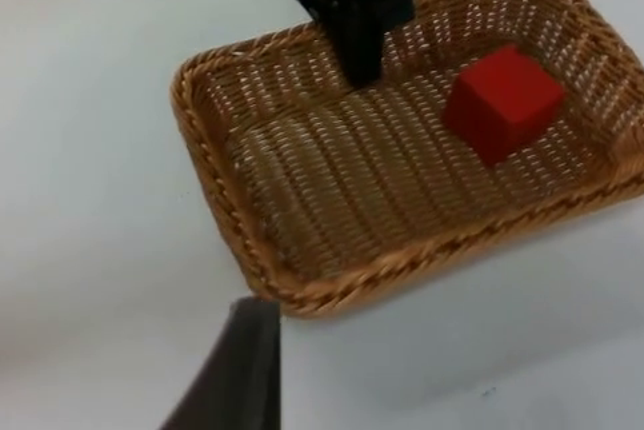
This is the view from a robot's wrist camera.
How wide do my fingers need to spread to hold the cube?
74 mm.
Which of the two, the basket or the cube, is further from the camera?
The cube.
Estimate the distance that separates the basket @ (x=286, y=283) and the cube @ (x=502, y=100).
206 mm.
